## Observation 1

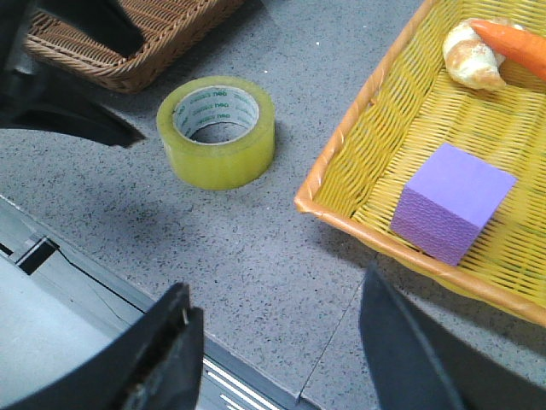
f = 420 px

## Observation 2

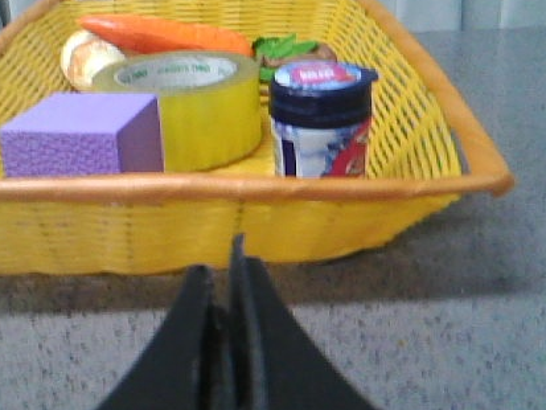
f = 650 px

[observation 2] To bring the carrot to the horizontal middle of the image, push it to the right.
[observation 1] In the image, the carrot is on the right.
